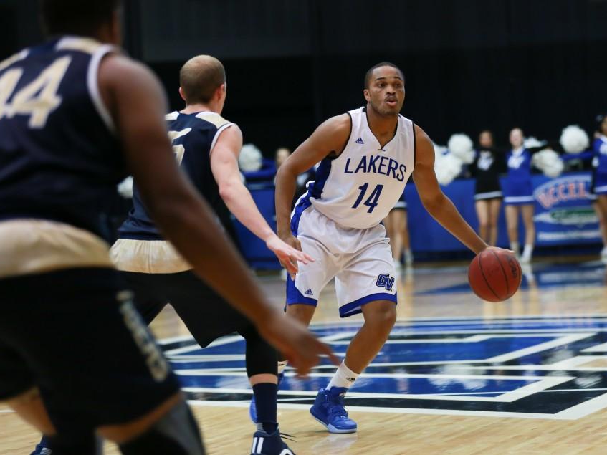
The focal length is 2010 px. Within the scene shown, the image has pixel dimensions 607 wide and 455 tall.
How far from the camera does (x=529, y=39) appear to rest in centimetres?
3627

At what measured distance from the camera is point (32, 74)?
4110 mm

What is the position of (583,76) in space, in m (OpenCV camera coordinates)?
(5.03, -2.71, 36.12)

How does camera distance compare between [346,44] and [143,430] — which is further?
[346,44]

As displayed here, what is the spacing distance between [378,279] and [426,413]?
2.42 ft

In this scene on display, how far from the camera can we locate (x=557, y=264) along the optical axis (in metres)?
28.5

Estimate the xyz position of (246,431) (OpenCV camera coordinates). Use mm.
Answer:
(-280, 997, 9829)

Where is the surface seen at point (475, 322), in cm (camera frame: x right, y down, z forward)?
(149, 82, 1739)

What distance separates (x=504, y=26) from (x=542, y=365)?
24315mm

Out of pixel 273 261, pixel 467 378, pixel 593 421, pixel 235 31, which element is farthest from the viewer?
pixel 235 31

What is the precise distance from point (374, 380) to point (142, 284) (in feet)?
13.7

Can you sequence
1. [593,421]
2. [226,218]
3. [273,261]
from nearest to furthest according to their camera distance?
[593,421]
[226,218]
[273,261]

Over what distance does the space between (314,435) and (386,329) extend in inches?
25.5

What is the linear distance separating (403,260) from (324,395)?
22487 millimetres

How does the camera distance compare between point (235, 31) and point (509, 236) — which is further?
point (235, 31)

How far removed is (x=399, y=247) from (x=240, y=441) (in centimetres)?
2000

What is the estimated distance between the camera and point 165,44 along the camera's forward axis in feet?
133

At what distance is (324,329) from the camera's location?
17750 mm

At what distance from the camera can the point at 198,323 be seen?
8180 mm

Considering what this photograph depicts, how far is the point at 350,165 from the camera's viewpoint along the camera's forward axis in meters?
10.3

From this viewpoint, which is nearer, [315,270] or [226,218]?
[315,270]

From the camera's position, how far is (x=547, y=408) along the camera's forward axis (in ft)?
32.6

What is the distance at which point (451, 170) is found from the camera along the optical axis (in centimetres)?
3032
